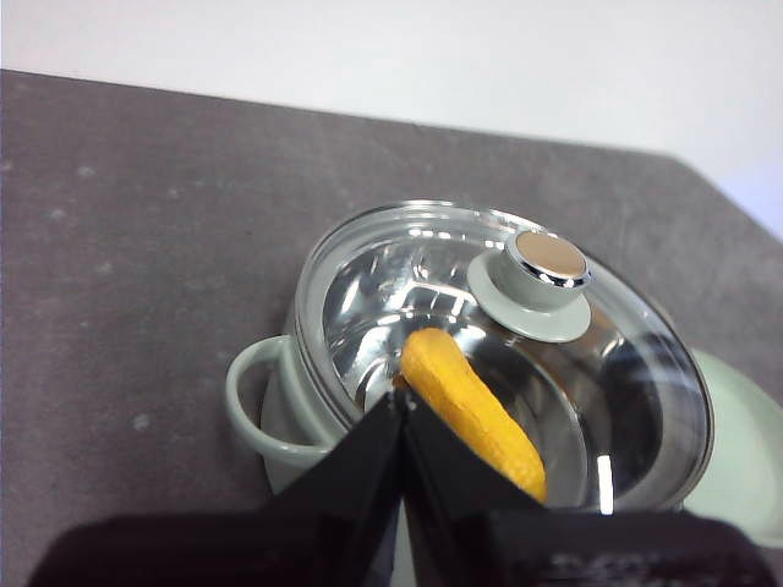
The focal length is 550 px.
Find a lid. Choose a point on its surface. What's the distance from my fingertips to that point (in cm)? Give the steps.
Where the fingertips would meet: at (400, 406), depth: about 13.3 cm
Lid: at (609, 402), depth: about 36.4 cm
Forward = object depth - fingertip depth = 36.4 - 13.3 = 23.1 cm
Right of the fingertips: about 13.7 cm
Down from the fingertips: about 4.4 cm
Straight-line distance = sqrt(forward^2 + right^2 + down^2) = sqrt(23.1^2 + 13.7^2 + 4.4^2) = 27.2 cm
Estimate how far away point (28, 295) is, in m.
0.412
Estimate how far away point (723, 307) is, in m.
0.692
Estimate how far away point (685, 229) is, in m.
0.834
